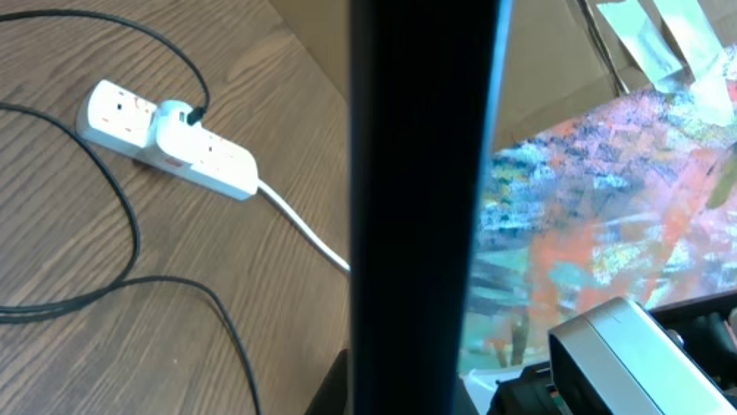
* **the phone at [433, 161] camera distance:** 4.5 centimetres.
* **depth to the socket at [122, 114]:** 47.3 centimetres.
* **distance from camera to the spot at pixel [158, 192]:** 50.3 centimetres.
